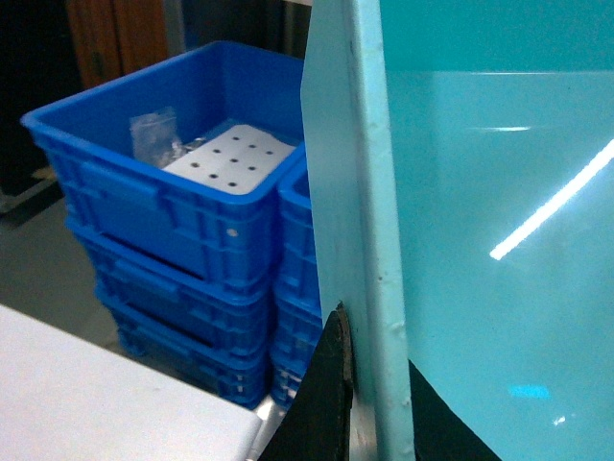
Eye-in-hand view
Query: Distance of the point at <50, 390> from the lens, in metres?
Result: ~0.425 metres
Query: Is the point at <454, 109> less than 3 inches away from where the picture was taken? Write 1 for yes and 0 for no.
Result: 0
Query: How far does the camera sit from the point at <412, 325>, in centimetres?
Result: ~15.1 centimetres
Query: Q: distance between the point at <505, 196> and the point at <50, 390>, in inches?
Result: ~19.2 inches
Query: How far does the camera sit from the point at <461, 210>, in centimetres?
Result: ~16.8 centimetres
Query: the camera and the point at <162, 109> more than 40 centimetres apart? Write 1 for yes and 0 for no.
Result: 1
